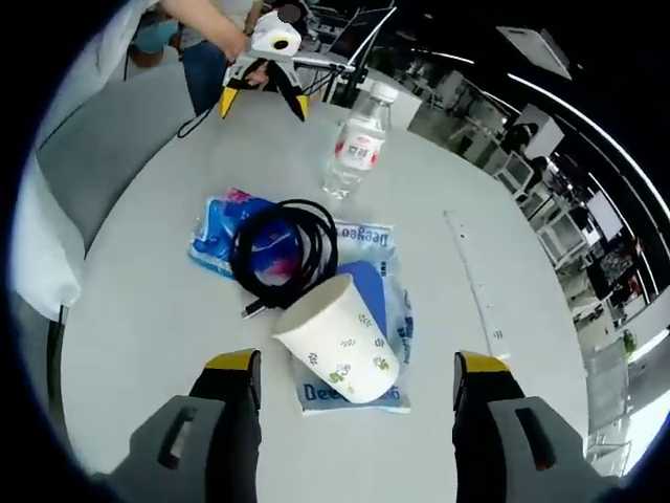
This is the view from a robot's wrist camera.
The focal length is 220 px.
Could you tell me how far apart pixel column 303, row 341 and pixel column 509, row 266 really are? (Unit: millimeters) 488
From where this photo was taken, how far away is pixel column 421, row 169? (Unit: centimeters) 50.3
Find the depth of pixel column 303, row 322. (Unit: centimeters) 11.6
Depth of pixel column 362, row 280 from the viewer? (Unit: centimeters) 23.6
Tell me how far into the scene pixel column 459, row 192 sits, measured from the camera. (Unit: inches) 20.4
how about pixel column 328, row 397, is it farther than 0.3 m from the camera No
